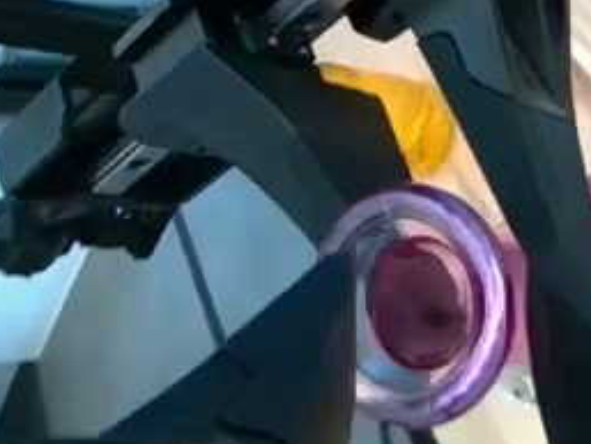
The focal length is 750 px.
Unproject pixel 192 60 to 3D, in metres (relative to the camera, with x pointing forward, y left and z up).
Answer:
(0.146, 0.020, 0.032)

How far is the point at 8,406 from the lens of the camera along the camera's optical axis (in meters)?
4.048

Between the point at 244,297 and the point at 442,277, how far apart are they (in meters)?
2.246

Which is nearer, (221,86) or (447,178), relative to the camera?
(221,86)

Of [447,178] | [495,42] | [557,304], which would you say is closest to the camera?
[557,304]

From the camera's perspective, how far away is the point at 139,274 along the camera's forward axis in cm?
302.6

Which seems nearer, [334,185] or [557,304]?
[557,304]

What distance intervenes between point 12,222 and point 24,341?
3281 millimetres

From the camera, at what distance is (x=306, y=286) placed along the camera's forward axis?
9.3 cm

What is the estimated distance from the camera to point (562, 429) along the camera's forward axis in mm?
88

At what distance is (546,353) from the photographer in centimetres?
9.1

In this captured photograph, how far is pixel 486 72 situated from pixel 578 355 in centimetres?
5.6

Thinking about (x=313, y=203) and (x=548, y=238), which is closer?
(x=548, y=238)

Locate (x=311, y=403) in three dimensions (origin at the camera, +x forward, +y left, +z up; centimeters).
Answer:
(6.9, -0.2, -1.6)

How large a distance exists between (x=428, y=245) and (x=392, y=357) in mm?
18

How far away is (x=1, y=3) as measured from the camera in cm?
54.1

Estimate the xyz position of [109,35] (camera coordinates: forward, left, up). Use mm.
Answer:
(598, 146, 149)

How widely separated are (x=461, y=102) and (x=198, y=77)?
0.053 meters

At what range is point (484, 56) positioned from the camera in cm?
12.1

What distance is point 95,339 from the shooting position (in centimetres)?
339.2

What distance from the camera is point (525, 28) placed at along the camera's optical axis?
13.2cm

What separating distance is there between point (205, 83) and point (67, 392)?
3.758 meters

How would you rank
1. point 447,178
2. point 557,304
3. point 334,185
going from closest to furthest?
point 557,304, point 334,185, point 447,178
